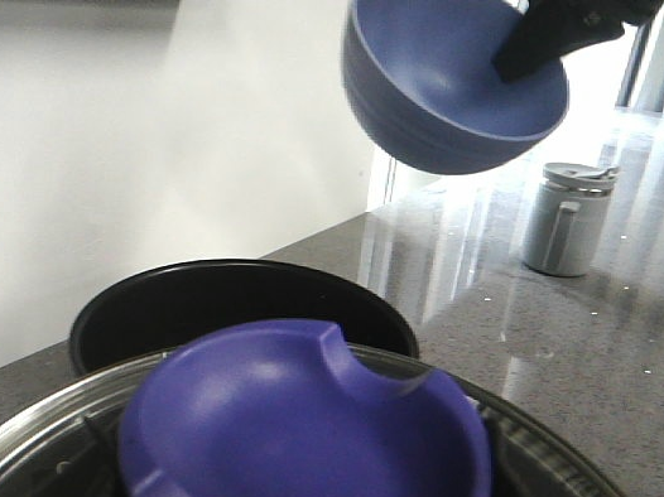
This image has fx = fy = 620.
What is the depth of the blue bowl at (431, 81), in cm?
39.4
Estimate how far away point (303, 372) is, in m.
0.126
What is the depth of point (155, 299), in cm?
37.4
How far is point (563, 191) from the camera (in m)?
0.738
